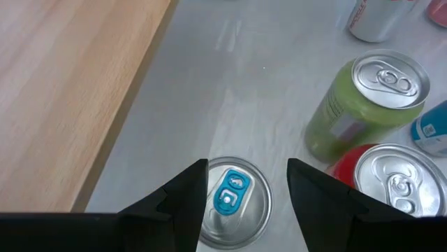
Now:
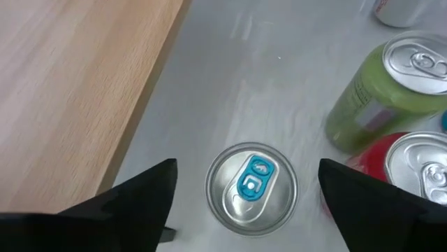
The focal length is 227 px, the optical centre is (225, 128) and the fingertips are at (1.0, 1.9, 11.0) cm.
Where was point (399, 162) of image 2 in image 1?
[367, 172]
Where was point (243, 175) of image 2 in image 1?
[220, 189]
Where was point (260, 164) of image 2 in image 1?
[236, 178]
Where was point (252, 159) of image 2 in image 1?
[228, 173]
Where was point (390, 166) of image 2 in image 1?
[359, 176]
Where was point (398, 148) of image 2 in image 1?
[366, 160]
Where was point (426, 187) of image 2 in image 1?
[391, 197]
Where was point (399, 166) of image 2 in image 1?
[367, 177]
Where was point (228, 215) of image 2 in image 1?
[205, 230]
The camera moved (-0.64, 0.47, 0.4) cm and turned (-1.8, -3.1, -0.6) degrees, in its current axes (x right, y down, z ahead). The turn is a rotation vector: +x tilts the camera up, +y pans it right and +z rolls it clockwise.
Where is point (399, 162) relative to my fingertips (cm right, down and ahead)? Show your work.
In image 1: (367, 172)
Lens distortion: small
Without the rotation = (367, 172) rotated by (1.8, 3.1, 0.6) degrees = (383, 168)
Shift in x = 383 - 399 = -16 px
Pixels from centre = 383 - 225 = 158 px
Depth = (focal length · move right - pixels from centre · move ahead) / shift = (227 · (-0.64) - 158 · 0.4) / (-16) = (-145.28 - 63.2) / (-16) = -208.48 / (-16) = 13.0 cm
Right of the camera = (x - centre x) · depth / focal length = (399 - 225) · 13.0 / 227 = 10.0 cm
Down from the camera = (y - centre y) · depth / focal length = (162 - 128) · 13.0 / 227 = 1.9 cm
Offset = (right, down, depth) - fingertips = (10.0, 1.9, 13.0) - (1.0, 1.9, 11.0) = (9.0, 0.0, 2.0) cm
Between the fingers? no
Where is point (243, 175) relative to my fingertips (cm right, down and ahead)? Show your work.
In image 1: (220, 189)
Lens distortion: small
Without the rotation = (220, 189) rotated by (1.8, 3.1, 0.6) degrees = (232, 181)
Shift in x = 232 - 243 = -11 px
Pixels from centre = 232 - 225 = 7 px
Depth = (focal length · move right - pixels from centre · move ahead) / shift = (227 · (-0.64) - 7 · 0.4) / (-11) = (-145.28 - 2.8) / (-11) = -148.08 / (-11) = 13.5 cm
Right of the camera = (x - centre x) · depth / focal length = (243 - 225) · 13.5 / 227 = 1.1 cm
Down from the camera = (y - centre y) · depth / focal length = (175 - 128) · 13.5 / 227 = 2.8 cm
Offset = (right, down, depth) - fingertips = (1.1, 2.8, 13.5) - (1.0, 1.9, 11.0) = (0.1, 0.9, 2.5) cm
Between the fingers? no
